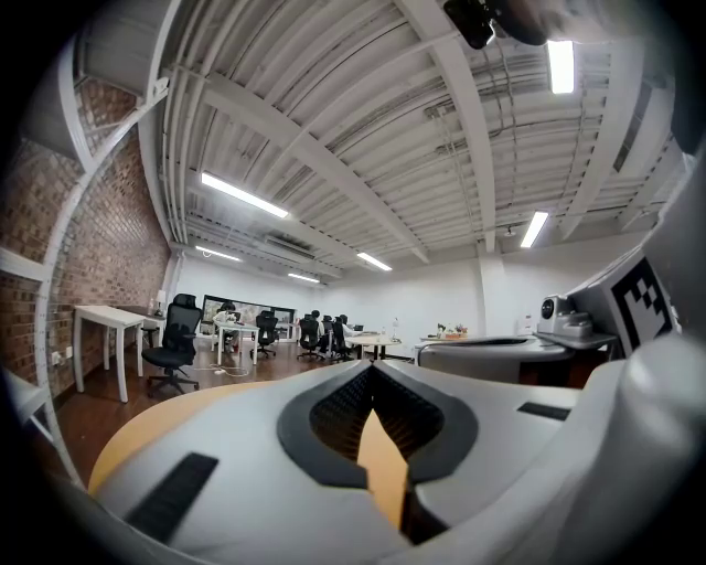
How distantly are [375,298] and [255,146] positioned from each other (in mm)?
4023

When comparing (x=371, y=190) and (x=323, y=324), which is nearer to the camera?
(x=371, y=190)

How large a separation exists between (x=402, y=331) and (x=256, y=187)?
4.103 metres

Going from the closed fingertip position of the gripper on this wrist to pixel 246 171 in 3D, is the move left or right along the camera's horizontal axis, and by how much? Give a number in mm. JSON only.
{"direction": "left", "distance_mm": 1533}

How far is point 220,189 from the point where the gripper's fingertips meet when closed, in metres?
2.199

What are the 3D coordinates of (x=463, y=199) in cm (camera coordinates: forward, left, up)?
(213.9, -155.1, 121.9)

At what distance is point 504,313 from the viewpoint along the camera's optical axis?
9.003ft

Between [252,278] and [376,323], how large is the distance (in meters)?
3.572

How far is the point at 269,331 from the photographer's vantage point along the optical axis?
124.72 inches

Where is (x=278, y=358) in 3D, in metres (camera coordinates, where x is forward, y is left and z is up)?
(3.059, 1.714, -1.632)

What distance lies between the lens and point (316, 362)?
311.5cm

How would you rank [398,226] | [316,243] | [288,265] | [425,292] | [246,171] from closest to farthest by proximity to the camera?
[246,171], [398,226], [316,243], [425,292], [288,265]

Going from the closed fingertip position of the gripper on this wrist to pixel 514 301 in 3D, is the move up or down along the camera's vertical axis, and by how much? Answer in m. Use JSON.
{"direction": "down", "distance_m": 0.405}

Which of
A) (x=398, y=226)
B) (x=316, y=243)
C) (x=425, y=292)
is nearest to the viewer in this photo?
(x=398, y=226)

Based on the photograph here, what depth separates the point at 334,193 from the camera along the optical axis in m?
2.230

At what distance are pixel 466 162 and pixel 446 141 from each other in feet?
1.388

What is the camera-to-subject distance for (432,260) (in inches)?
154.27

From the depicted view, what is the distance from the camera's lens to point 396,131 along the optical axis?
1.311m

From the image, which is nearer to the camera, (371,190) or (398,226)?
(371,190)

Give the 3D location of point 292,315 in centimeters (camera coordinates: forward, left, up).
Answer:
(477.1, 206.8, -107.6)

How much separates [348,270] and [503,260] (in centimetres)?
411.1

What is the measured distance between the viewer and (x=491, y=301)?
2936mm

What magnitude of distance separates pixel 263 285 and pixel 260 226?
1854mm

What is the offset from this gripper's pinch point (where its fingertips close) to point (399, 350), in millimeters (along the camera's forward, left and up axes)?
(3674, -927, -1658)

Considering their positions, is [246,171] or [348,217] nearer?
[246,171]

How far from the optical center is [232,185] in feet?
4.408

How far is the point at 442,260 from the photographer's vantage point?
379.4cm
